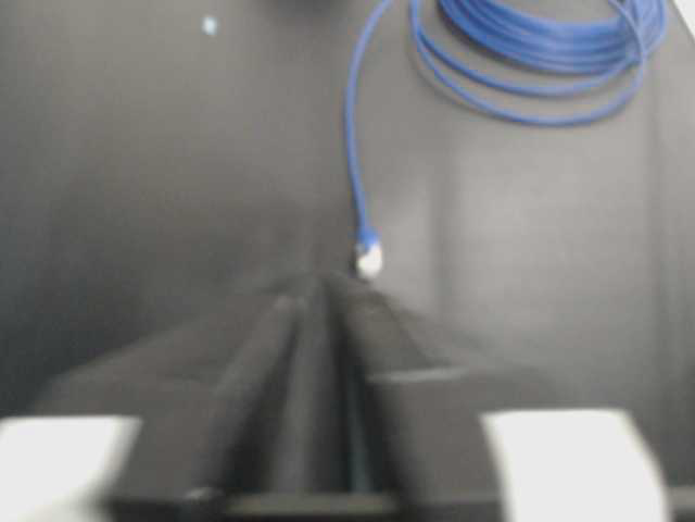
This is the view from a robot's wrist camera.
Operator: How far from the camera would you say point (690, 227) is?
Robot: ~13.7 inches
